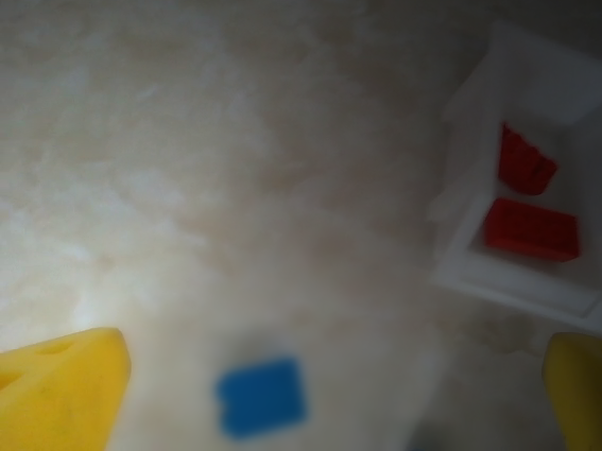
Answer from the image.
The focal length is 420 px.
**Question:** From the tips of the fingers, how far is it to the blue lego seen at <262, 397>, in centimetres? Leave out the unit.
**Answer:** 14.0

